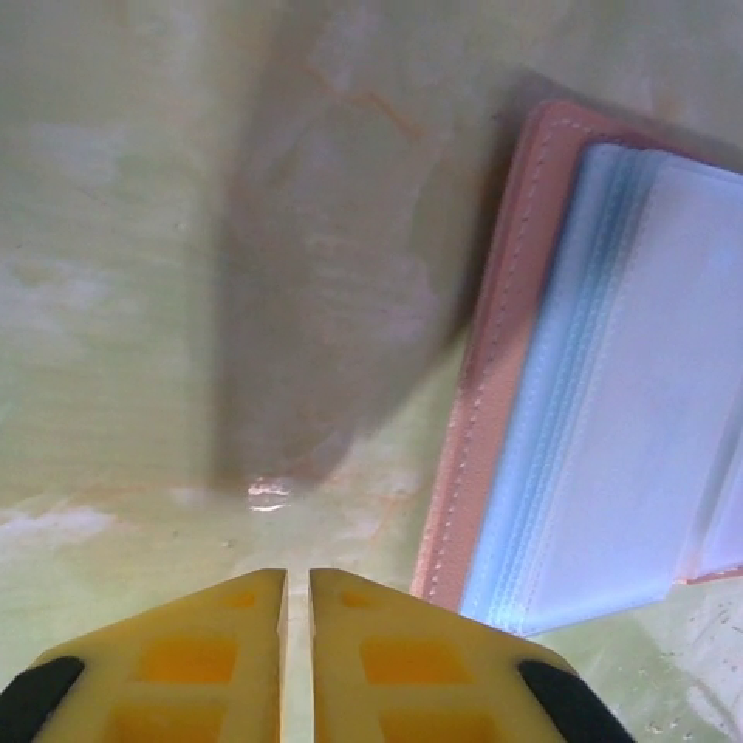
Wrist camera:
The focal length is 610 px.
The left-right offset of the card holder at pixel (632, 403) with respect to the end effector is 64 mm right.
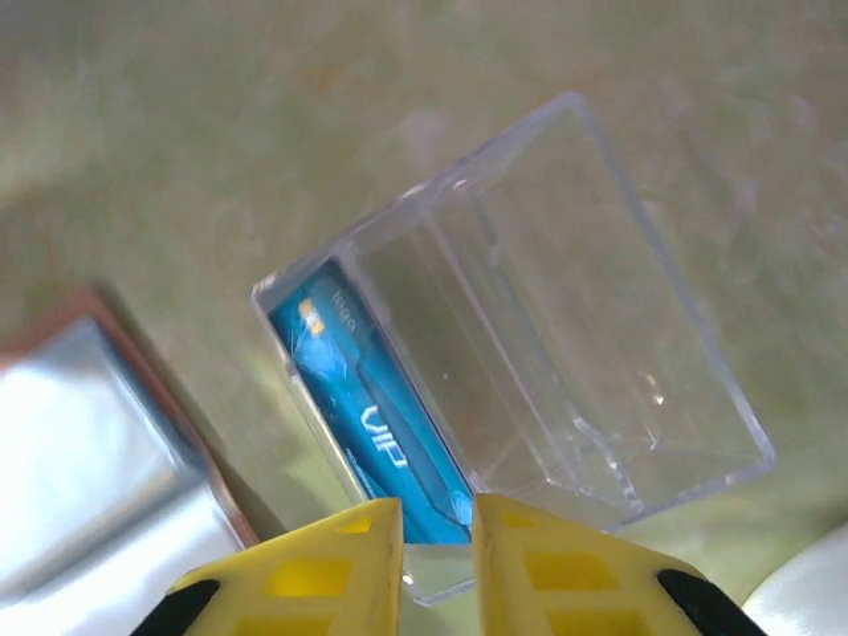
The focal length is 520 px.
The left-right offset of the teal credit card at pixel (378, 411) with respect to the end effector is 17 mm left.
